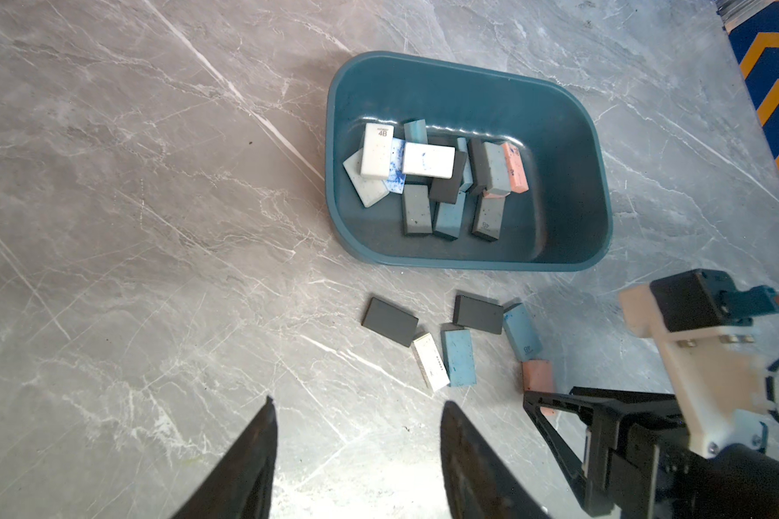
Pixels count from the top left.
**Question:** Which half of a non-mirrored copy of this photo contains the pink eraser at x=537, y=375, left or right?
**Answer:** right

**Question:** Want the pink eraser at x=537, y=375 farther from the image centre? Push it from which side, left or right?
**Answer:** left

